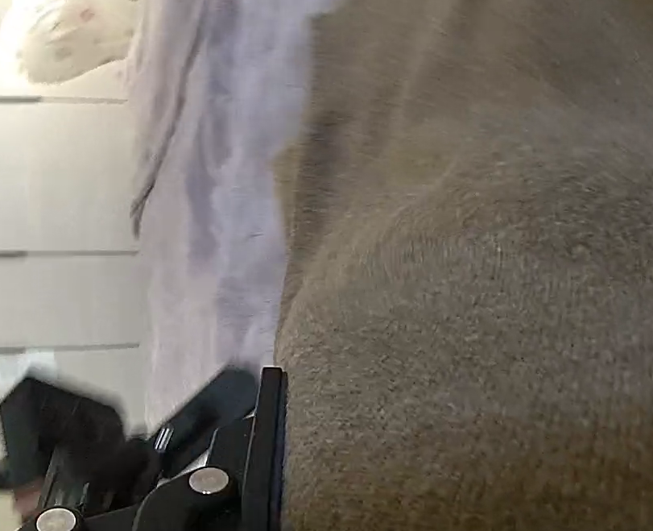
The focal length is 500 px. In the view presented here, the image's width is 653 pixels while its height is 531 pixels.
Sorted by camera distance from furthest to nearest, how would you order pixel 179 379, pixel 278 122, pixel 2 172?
pixel 2 172
pixel 179 379
pixel 278 122

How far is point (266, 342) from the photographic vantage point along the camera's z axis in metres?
0.30

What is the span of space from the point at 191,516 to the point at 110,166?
6.731 feet

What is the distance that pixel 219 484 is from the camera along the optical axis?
78 mm

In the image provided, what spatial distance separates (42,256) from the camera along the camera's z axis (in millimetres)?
1663

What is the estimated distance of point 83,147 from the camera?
1.84 metres

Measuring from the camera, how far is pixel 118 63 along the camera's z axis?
1895 millimetres

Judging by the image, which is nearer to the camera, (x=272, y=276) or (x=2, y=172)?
(x=272, y=276)

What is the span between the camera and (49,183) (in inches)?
68.51

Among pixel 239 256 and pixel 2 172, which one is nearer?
pixel 239 256

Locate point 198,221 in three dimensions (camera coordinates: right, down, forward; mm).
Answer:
(-118, -40, 445)

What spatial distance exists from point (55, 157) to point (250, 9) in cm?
179.8

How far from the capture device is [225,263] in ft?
1.22

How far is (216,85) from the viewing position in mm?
410

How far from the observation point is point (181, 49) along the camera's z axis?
0.56m

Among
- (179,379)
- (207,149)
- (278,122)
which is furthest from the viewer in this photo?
(179,379)

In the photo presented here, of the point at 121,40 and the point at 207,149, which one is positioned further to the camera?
the point at 121,40

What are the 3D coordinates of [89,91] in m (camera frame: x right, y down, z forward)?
(-1.029, -0.762, 1.892)

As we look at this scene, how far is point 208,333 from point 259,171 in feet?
0.55

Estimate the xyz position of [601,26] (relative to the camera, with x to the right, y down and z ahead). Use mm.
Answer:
(65, -55, 92)

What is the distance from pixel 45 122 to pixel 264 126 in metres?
1.94

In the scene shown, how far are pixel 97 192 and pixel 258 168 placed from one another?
175.8 cm

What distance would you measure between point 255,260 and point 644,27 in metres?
0.27
